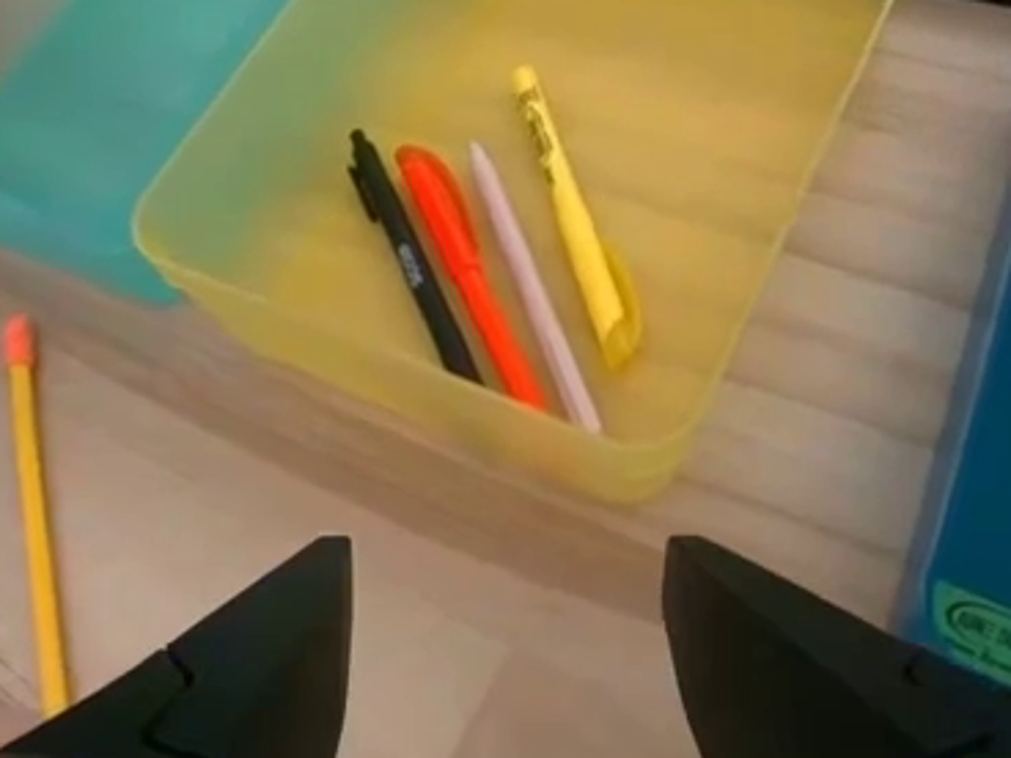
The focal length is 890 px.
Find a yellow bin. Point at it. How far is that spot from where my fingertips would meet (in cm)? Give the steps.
Where the fingertips would meet: at (529, 566), depth ≈ 10.9 cm
Yellow bin: at (388, 83), depth ≈ 36.9 cm
Ahead = object depth - fingertip depth = 36.9 - 10.9 = 26.0 cm
Right of the fingertips ≈ -3.3 cm
Down from the fingertips ≈ -15.6 cm
Straight-line distance = sqrt(ahead^2 + right^2 + down^2) = sqrt(26.0^2 + (-3.3)^2 + (-15.6)^2) = 30.5 cm
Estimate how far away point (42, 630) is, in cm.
29.8
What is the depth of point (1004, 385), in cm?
27.3
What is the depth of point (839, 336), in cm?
29.2
